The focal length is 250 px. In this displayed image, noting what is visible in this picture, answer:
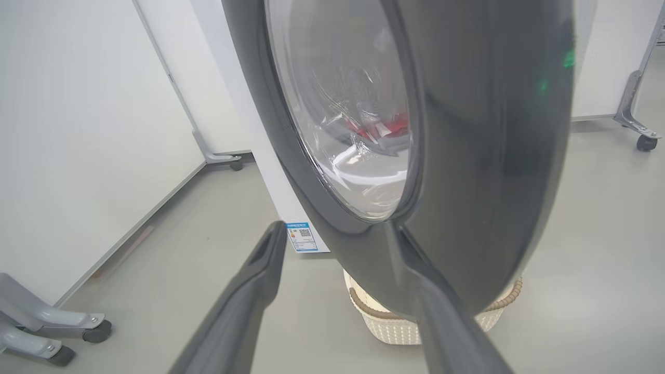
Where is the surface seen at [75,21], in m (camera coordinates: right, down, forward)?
(-0.746, -0.515, 0.687)

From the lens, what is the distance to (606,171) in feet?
2.450

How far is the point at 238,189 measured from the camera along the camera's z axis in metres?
1.052

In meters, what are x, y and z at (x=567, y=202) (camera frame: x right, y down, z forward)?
(0.652, 0.014, 0.676)

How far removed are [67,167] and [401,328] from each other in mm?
939

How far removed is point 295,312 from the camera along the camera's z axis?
55.2 cm

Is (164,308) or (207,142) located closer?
(164,308)

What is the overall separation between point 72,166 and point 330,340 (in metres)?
0.843

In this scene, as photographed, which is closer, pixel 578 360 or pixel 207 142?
pixel 578 360

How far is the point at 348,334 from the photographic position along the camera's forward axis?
495 millimetres

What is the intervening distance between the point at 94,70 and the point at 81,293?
2.210 ft

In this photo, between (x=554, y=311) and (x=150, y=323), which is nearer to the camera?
(x=554, y=311)

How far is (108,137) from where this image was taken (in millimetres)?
789

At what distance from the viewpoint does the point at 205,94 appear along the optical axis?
1.040m

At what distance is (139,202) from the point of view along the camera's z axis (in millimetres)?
886

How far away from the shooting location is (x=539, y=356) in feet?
1.321

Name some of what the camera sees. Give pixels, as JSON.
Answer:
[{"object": "door", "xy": [494, 156]}]

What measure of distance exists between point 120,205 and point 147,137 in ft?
0.885
